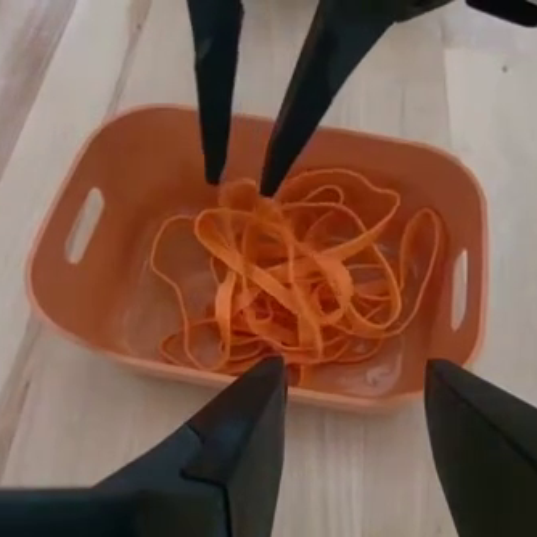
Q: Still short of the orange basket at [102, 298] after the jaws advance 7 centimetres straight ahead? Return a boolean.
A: True
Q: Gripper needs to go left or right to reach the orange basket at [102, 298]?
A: left
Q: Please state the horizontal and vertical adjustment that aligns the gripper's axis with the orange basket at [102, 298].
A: Left by 9.7 centimetres and down by 2.3 centimetres
